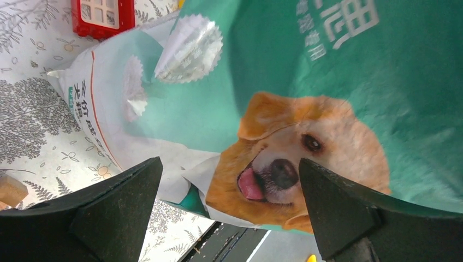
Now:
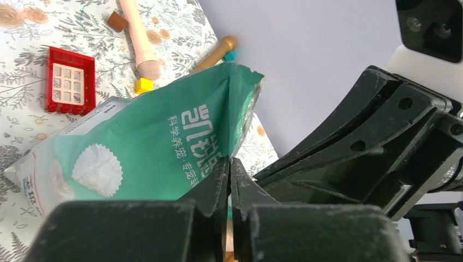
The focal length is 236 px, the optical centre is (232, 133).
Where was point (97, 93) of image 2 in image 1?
[135, 11]
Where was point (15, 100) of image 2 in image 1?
[36, 16]
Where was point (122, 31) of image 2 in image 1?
out of view
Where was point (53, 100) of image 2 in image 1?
[83, 18]
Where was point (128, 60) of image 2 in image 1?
out of view
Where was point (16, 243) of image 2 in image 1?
[62, 188]
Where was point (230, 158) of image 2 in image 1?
moved
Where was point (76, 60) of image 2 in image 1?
out of view
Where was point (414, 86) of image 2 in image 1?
out of view
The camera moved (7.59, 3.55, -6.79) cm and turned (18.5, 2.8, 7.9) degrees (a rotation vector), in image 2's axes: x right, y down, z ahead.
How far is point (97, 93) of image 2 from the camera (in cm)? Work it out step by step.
Match in image 1: (135, 11)
Lens distortion: small
With the camera's turn undone = (135, 11) rotated by (-18.5, -2.8, -7.9) degrees = (121, 108)
Shift in x = 121 - 97 = 24 px
Pixels from centre = 121 - 232 = -111 px
Depth = (focal length * move right - pixels from centre * move ahead) / shift = (236 * 7.59 - (-111) * (-6.79)) / 24 = (1791.24 - 753.69) / 24 = 1037.55 / 24 = 43.2 cm
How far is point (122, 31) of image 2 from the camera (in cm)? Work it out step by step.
Match in image 1: out of view, so can't triangulate
Estimated depth ≈ 50.4 cm
